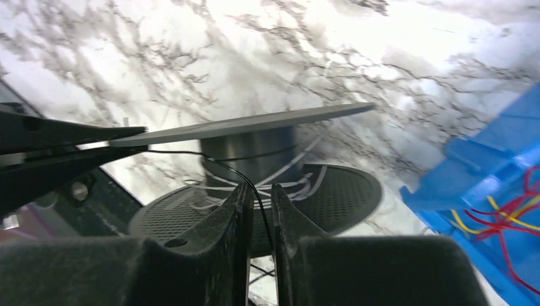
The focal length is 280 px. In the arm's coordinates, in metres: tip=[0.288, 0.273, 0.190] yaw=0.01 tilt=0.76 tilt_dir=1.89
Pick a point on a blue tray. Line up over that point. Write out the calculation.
Blue tray: pixel (459, 172)
Going straight down, the gripper lands at: (287, 167)
Gap right in the picture: about 0.127 m
Gap up in the picture: about -0.004 m
Picture right, in the arm's axes = (cos(yaw), sin(yaw)) = (cos(0.01), sin(0.01)) = (1.000, 0.010)
Picture up, in the arm's axes = (-sin(yaw), cos(yaw)) = (-0.010, 1.000)
Move = gap right * picture right + gap up * picture up = 0.127 * (1.000, 0.010) + (-0.004) * (-0.010, 1.000) = (0.127, -0.003) m
Target = tip + move = (0.288, 0.273) + (0.127, -0.003) = (0.415, 0.270) m
Distance to move = sqrt(0.127^2 + (-0.003)^2) = 0.127 m
Lined up before moving (within 0.02 m)? 0.127 >= 0.02, so no
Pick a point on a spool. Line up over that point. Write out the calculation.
Spool: pixel (255, 148)
Going straight down, the gripper lands at: (287, 167)
Gap right in the picture: about -0.021 m
Gap up in the picture: about 0.016 m
Picture right, in the arm's axes = (cos(yaw), sin(yaw)) = (cos(0.01), sin(0.01)) = (1.000, 0.010)
Picture up, in the arm's axes = (-sin(yaw), cos(yaw)) = (-0.010, 1.000)
Move = gap right * picture right + gap up * picture up = -0.021 * (1.000, 0.010) + 0.016 * (-0.010, 1.000) = (-0.021, 0.016) m
Target = tip + move = (0.288, 0.273) + (-0.021, 0.016) = (0.267, 0.289) m
Distance to move = sqrt((-0.021)^2 + 0.016^2) = 0.026 m
Lined up before moving (within 0.02 m)? 0.026 >= 0.02, so no
